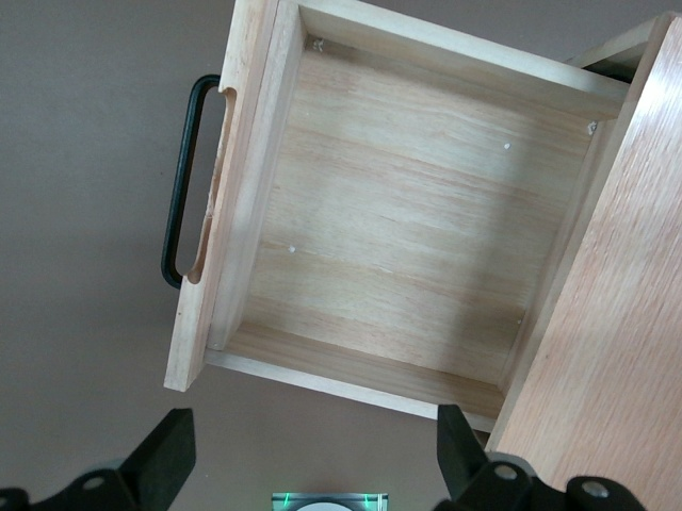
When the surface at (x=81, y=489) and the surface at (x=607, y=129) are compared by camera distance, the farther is the surface at (x=607, y=129).
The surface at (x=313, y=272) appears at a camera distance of 39 cm.
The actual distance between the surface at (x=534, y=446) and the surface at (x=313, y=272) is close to 23 cm.
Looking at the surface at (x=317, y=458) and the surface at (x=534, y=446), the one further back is the surface at (x=317, y=458).
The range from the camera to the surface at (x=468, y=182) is 37 cm.
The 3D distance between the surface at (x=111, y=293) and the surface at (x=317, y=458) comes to 41 cm.
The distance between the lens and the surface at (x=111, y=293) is 61 cm.
